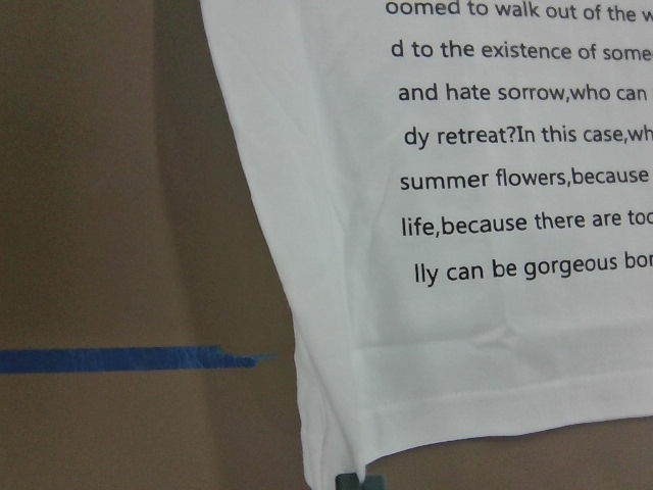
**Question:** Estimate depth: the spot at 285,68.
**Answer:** ~8.6 inches

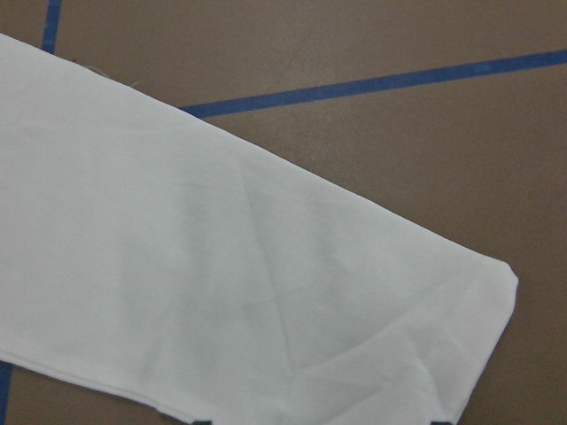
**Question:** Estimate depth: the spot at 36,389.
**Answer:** ~7.9 inches

